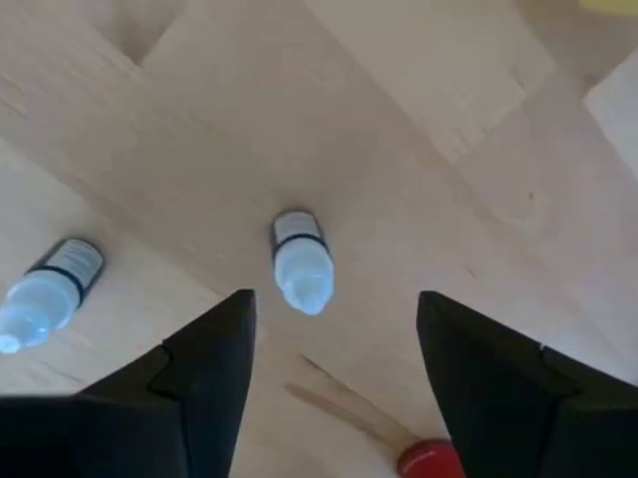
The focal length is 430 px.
Which is at a greater distance from the camera, the surface at x=428, y=445 or the small white dropper bottle at x=302, y=260?
The surface at x=428, y=445 is further.
The surface at x=557, y=90: more than 6 cm from the lens or not? (yes/no)
Yes
How far back from the lens is the surface at x=273, y=413?
The depth is 19.2 cm.
What's the depth of the surface at x=154, y=205 in this frame?
Around 14.7 cm.
Tell me: the surface at x=311, y=294 or the surface at x=215, y=299, which is nearer the camera?
Pretty sure it's the surface at x=311, y=294.
Could you work out the distance between the surface at x=154, y=205 and the small white dropper bottle at x=302, y=260?
approx 6.0 cm
how far away is the surface at x=298, y=31 from the camera in this shot
13.1 cm or so.
